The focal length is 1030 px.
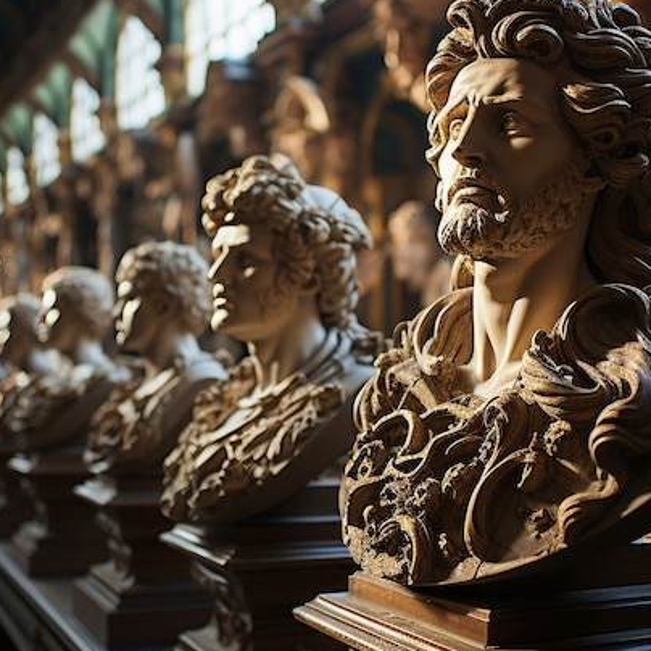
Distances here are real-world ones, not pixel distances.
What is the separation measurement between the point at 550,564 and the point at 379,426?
1.52ft

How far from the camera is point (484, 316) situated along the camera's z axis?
1737 millimetres

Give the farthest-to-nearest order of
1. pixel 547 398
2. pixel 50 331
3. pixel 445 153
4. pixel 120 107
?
1. pixel 120 107
2. pixel 50 331
3. pixel 445 153
4. pixel 547 398

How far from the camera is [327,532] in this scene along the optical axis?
2.43 metres

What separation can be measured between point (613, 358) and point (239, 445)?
3.83ft

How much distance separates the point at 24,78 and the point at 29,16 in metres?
0.98

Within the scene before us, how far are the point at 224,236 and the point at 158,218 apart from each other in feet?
27.1

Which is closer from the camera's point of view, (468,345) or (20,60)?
(468,345)

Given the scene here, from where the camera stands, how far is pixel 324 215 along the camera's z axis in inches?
102

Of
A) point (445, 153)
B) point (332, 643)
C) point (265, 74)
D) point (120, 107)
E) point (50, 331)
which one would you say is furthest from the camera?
point (120, 107)

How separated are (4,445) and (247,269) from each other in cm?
337

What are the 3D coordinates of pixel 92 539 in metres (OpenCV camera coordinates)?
(-0.99, 0.91, 4.37)

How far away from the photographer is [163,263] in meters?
3.47

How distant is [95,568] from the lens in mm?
3489

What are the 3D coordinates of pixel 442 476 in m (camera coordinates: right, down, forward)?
(0.18, 0.23, 1.58)

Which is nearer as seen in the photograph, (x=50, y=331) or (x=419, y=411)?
(x=419, y=411)

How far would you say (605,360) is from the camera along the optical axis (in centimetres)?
147

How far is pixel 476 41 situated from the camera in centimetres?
168

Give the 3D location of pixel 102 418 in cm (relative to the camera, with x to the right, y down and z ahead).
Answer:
(-78, 33, 362)

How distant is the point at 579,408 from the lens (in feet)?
4.63

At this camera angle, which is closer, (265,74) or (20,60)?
(265,74)

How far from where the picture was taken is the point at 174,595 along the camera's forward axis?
10.2 ft

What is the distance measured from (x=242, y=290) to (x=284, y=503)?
20.8 inches
